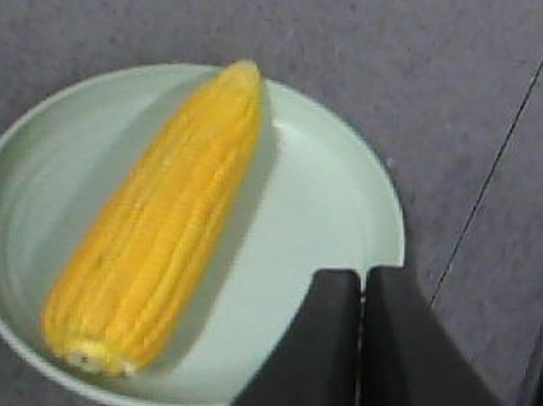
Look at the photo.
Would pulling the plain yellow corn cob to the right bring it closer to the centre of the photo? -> yes
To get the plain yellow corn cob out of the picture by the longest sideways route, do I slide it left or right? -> right
